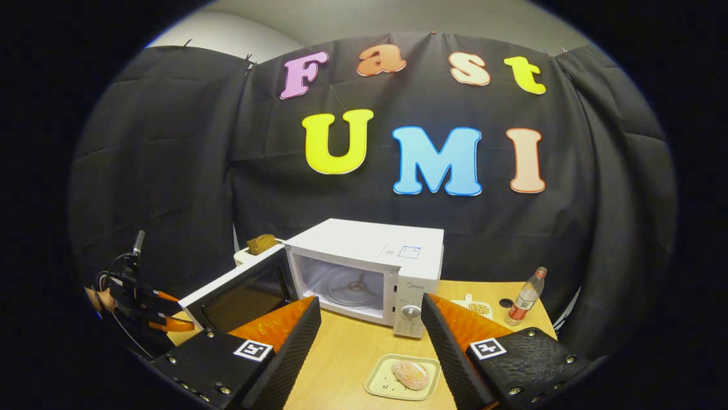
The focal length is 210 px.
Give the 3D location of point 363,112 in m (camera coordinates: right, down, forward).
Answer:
(-0.005, -0.426, 0.753)

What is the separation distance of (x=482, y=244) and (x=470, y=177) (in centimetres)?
30.8

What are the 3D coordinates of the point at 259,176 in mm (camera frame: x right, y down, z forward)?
(-524, -168, 921)

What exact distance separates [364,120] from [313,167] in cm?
30.9

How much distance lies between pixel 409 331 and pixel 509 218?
1.989 feet

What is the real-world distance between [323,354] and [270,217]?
2.544ft

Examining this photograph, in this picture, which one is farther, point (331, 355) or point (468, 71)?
point (468, 71)

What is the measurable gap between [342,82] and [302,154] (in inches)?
16.30

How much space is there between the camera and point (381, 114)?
2.434 ft

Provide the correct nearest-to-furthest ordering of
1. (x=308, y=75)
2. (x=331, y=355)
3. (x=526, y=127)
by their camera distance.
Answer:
(x=331, y=355) < (x=526, y=127) < (x=308, y=75)

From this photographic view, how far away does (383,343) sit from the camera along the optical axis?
0.396 metres

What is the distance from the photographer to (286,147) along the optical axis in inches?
34.07

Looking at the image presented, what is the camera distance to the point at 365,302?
520 mm

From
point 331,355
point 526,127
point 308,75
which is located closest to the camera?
point 331,355

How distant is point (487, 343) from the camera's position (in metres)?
0.060

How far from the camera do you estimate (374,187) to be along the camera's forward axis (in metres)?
0.795

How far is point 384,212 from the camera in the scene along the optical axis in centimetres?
80.3

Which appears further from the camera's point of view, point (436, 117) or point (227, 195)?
point (227, 195)

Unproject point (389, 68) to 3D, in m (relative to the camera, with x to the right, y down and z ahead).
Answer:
(0.104, -0.678, 0.693)

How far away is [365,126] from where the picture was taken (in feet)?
2.498

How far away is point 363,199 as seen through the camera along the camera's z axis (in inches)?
32.08

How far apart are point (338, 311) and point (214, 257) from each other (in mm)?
771

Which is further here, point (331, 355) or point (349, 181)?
point (349, 181)
